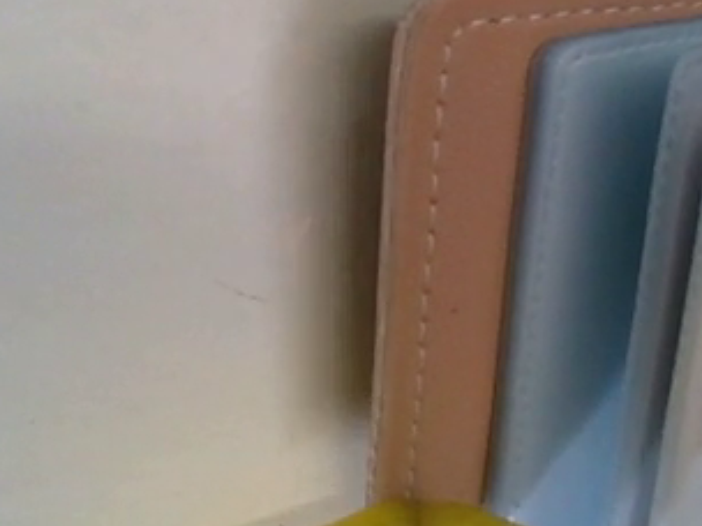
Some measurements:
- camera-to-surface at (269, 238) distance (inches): 3
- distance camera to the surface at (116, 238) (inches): 3
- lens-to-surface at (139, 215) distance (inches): 3
